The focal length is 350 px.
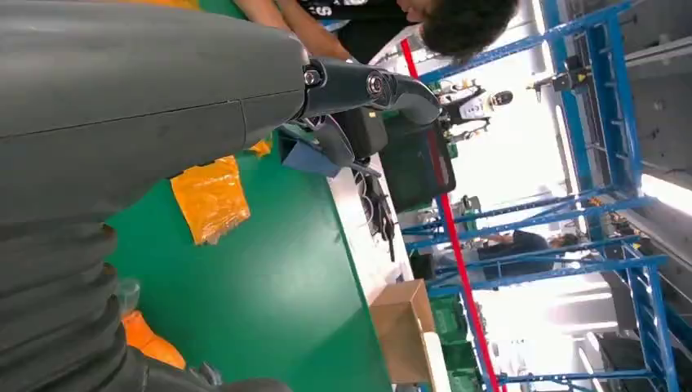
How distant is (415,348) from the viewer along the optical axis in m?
0.83

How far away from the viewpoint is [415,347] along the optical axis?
832 mm
